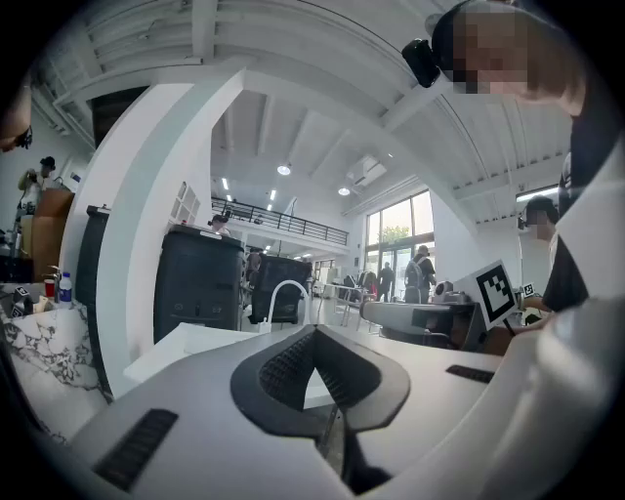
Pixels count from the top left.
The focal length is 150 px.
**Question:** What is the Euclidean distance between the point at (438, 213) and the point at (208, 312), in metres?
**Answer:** 5.40

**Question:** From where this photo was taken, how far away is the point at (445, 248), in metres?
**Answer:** 3.24

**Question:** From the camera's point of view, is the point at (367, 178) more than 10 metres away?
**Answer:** No.

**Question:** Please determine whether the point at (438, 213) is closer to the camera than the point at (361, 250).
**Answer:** Yes.

